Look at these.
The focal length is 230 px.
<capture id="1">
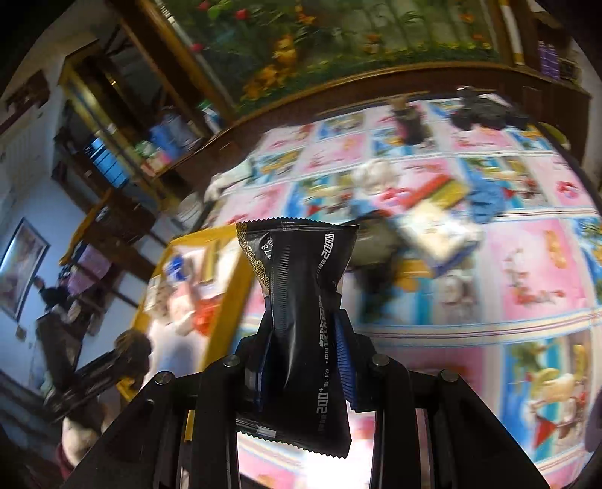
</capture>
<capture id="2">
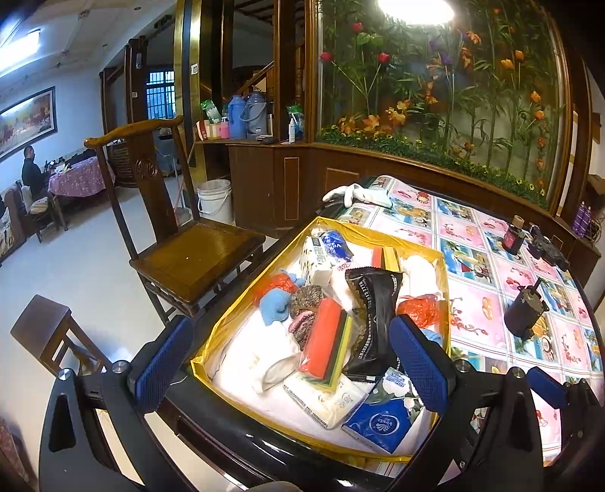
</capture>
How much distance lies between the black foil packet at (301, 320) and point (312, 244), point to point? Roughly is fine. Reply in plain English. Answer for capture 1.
The Euclidean distance from the black foil packet at (301, 320) to point (312, 244) measures 4 centimeters.

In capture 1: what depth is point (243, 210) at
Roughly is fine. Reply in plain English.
In camera coordinates, point (243, 210) has a depth of 44 centimeters.

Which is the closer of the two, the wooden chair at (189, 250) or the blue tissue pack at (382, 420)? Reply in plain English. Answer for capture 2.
Between the wooden chair at (189, 250) and the blue tissue pack at (382, 420), the one more in the foreground is the blue tissue pack.

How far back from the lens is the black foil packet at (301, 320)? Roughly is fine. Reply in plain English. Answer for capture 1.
Measured from the camera, the black foil packet at (301, 320) is 10 centimeters away.

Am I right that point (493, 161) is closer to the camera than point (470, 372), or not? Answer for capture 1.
Nope.

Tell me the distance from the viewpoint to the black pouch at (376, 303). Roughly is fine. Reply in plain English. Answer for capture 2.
The black pouch at (376, 303) appears at a camera distance of 22 centimeters.

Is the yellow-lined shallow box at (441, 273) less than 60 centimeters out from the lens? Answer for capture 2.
Yep.

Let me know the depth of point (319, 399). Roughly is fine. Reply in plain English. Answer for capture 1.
The estimated depth of point (319, 399) from the camera is 8 centimeters.

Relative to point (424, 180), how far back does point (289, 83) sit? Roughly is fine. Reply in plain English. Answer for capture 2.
Subtracting the depth of point (424, 180) from that of point (289, 83) gives 21 centimeters.

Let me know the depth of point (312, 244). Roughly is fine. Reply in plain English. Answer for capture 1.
The distance from the camera to point (312, 244) comes out to 12 centimeters.

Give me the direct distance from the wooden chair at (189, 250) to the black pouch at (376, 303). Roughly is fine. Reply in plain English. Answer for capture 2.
The real-world distance between the wooden chair at (189, 250) and the black pouch at (376, 303) is approximately 79 centimeters.

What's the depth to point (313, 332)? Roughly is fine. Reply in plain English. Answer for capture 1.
The distance between the lens and point (313, 332) is 10 centimeters.

